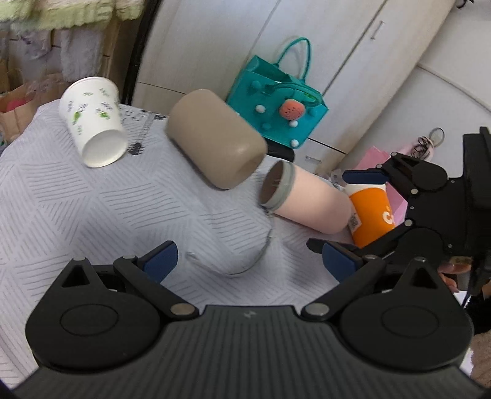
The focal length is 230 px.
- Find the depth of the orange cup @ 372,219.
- 28.7 cm
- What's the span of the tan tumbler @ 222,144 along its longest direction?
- 11.7 cm
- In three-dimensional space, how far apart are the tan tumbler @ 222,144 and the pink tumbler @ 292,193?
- 8.9 cm
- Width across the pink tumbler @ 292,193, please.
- 6.0 cm
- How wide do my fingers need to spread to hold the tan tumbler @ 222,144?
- 7.1 cm
